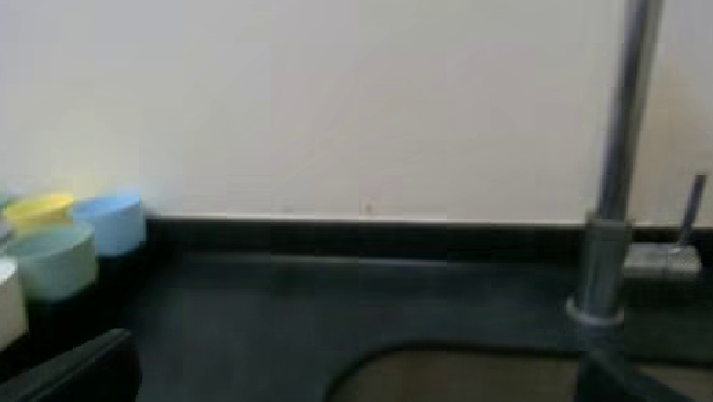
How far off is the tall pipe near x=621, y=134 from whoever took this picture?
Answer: ~36.1 cm
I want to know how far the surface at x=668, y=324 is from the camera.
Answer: ~37.5 cm
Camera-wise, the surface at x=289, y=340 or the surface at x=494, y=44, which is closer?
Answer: the surface at x=289, y=340
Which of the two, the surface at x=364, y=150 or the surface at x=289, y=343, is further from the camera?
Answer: the surface at x=364, y=150
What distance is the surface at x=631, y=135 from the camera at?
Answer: ~35.9 cm
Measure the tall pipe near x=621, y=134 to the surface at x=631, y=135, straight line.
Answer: ~0.7 cm
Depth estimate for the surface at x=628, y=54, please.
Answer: ~34.1 cm
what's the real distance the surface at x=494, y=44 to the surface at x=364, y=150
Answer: ~17.4 cm
